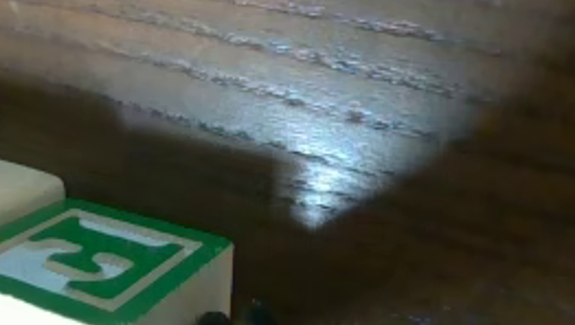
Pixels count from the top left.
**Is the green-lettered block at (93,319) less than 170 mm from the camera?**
yes

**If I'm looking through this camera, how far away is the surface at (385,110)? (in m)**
~0.089 m

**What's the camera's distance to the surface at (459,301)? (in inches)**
~3.6 in

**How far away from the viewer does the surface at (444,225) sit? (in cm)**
~9.0 cm

